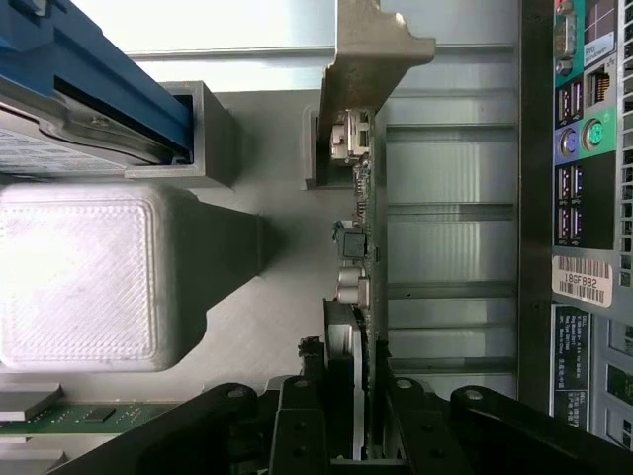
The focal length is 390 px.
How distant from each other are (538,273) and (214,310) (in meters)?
0.16

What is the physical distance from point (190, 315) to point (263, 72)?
166mm

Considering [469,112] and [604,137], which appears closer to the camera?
[604,137]

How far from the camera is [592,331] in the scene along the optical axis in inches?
7.20

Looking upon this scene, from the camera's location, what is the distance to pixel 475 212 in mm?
196

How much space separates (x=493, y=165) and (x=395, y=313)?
8.9 cm

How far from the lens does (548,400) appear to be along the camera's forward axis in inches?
7.25

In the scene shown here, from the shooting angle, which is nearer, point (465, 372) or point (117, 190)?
point (117, 190)

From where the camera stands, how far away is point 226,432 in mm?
95

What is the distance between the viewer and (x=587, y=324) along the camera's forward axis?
0.594 feet

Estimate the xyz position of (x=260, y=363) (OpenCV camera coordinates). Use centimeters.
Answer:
(-2.8, 6.2, 19.8)

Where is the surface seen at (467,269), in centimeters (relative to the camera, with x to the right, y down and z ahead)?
(7.7, 1.4, 19.8)

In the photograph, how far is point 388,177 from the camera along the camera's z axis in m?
0.20

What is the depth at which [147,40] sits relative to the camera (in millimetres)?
198

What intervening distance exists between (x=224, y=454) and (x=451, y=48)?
199mm

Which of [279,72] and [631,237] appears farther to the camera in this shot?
[279,72]

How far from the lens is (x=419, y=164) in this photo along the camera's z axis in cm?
19.6
